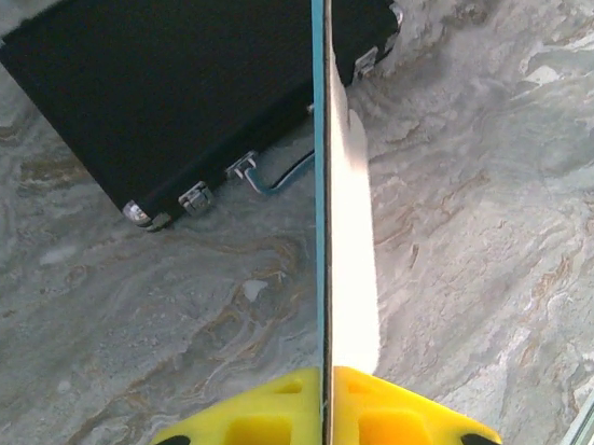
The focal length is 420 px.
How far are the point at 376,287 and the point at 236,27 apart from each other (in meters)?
0.258

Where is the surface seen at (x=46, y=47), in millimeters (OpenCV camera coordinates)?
(-209, -146, 364)

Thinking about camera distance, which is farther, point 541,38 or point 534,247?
point 541,38

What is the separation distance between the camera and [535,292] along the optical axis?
375 mm

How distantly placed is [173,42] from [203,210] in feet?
0.475

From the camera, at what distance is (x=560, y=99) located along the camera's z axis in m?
0.420

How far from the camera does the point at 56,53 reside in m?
0.363

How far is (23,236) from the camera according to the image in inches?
15.55

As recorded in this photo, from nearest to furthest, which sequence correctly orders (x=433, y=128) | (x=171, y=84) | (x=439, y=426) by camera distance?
(x=439, y=426), (x=171, y=84), (x=433, y=128)

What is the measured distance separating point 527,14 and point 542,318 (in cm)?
32.0

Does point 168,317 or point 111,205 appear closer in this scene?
point 168,317

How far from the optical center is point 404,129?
0.414 metres

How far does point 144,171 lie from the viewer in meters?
0.338

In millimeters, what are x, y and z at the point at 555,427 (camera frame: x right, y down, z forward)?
(224, 177, 348)

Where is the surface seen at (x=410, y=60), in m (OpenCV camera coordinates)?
(0.116, -0.166, 0.432)

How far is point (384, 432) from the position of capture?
0.229ft

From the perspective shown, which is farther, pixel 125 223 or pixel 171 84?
pixel 125 223

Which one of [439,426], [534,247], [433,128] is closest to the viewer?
[439,426]

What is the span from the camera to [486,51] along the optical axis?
1.422 feet

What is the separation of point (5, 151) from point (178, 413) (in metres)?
0.295

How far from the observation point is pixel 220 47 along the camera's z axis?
364mm

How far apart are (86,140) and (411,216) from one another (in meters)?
0.286

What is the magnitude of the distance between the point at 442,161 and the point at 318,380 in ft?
1.195
